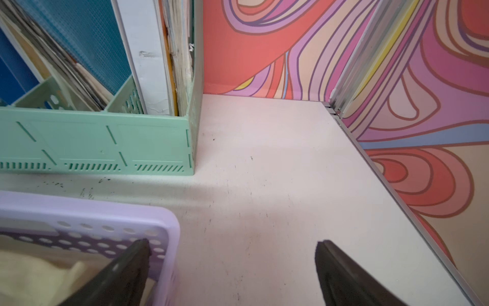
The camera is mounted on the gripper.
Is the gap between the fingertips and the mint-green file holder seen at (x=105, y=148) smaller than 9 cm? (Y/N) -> N
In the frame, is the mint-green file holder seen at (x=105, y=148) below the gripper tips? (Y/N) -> N
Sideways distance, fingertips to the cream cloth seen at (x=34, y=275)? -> left: 4.3 in
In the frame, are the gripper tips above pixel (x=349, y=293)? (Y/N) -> Y
